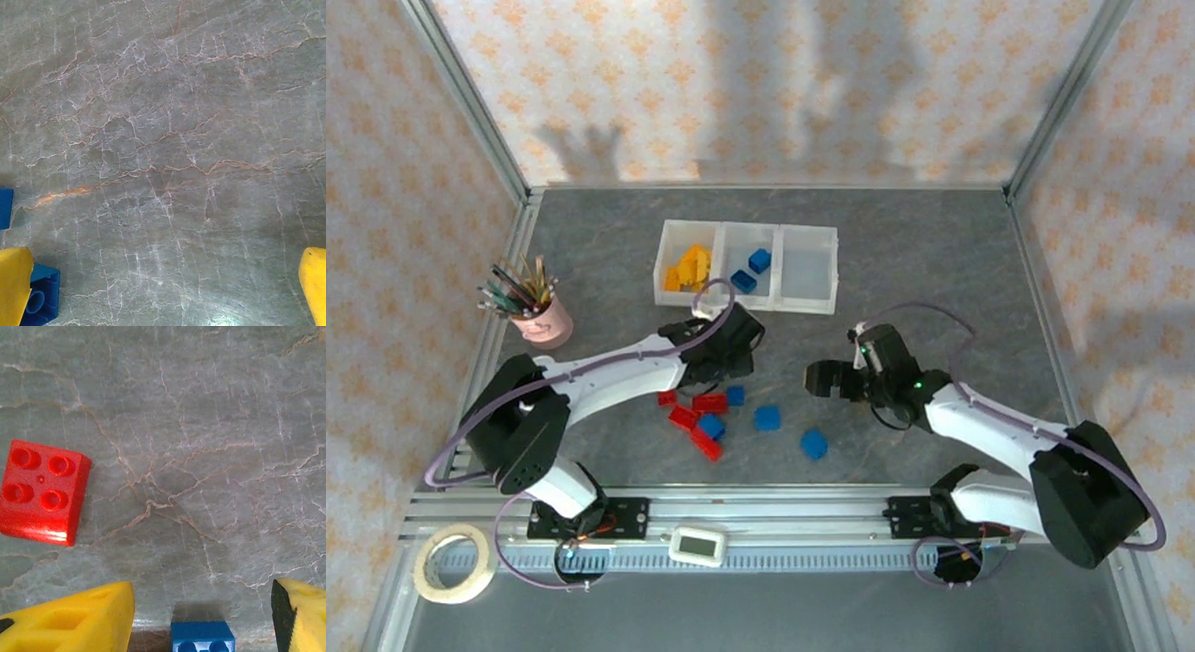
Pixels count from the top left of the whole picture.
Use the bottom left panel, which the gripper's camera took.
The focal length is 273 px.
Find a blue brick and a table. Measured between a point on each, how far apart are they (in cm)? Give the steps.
Blue brick: pixel (202, 639), depth ~ 13.4 cm
Table: pixel (256, 464), depth ~ 15.9 cm
Gap across the image ~ 9.4 cm
Depth gap = 15.9 - 13.4 = 2.5 cm
Straight-line distance = sqrt(gap across the image**2 + depth gap**2) = sqrt(9.4**2 + 2.5**2) = 9.7 cm
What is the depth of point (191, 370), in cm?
15.4
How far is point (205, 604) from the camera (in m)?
0.153
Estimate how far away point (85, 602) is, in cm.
7.4
